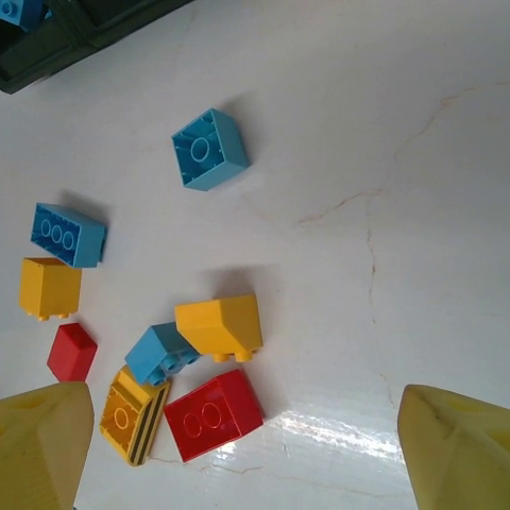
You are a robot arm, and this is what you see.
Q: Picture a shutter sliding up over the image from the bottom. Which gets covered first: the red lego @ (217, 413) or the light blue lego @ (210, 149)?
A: the red lego
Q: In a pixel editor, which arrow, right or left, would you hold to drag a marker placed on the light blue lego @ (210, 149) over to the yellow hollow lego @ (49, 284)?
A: left
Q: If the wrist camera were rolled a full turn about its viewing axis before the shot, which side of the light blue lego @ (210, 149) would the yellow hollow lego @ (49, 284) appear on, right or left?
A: left
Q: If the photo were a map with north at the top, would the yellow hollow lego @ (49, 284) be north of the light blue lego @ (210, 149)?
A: no
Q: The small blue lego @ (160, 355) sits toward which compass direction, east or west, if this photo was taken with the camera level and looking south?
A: east
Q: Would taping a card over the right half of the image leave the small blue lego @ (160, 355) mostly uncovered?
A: yes
